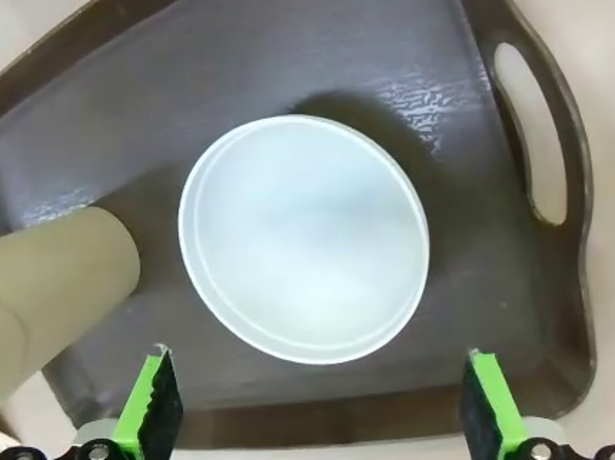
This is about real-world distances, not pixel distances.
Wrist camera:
<question>Please determine how far apart pixel (213, 202) and pixel (47, 19) are. Round it.</question>
<answer>19 cm.</answer>
<question>Let me know the depth of pixel (47, 19). Round it.</question>
<answer>29 cm.</answer>
<question>Say the depth of pixel (517, 156). Round it.</question>
<answer>23 cm.</answer>
<question>Pixel (160, 262) or pixel (173, 45), farther from camera?</question>
<answer>Pixel (160, 262).</answer>
<question>Distance of pixel (213, 202) from the lens? Round it.</question>
<answer>24 cm.</answer>
<question>how far away is pixel (432, 97) from the camera in this shot
Round it.</question>
<answer>23 cm.</answer>
<question>Report the point-to-point distance between pixel (173, 45) and pixel (432, 97). Round it.</question>
<answer>14 cm.</answer>
